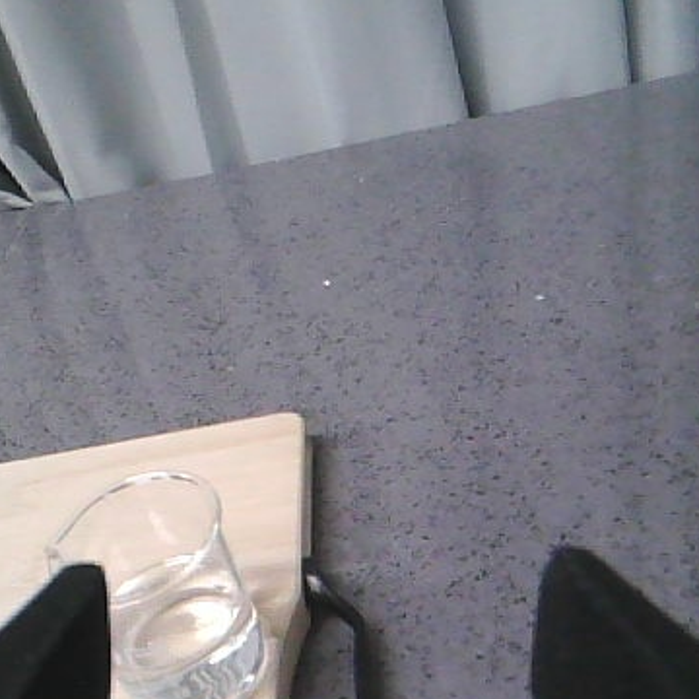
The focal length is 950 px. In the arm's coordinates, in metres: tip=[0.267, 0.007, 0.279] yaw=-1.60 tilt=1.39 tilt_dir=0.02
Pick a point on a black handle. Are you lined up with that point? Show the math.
Black handle: pixel (366, 696)
Where the gripper would land, going straight down: below the image
Error right in the image ≈ -0.026 m
Error up in the image ≈ 0.108 m
Image right, in the arm's axes = (cos(yaw), sin(yaw)) = (cos(-1.60), sin(-1.60)) = (-0.029, -1.000)
Image up, in the arm's axes = (-sin(yaw), cos(yaw)) = (1.000, -0.029)
Move = error right × image right + error up × image up = -0.026 × (-0.029, -1.000) + 0.108 × (1.000, -0.029) = (0.109, 0.023) m
Target = tip + move = (0.267, 0.007) + (0.109, 0.023) = (0.376, 0.030) m
Length of the move = √(0.109² + 0.023²) = 0.111 m
Lined up (within 0.02 m)? 0.111 ≥ 0.02, so no
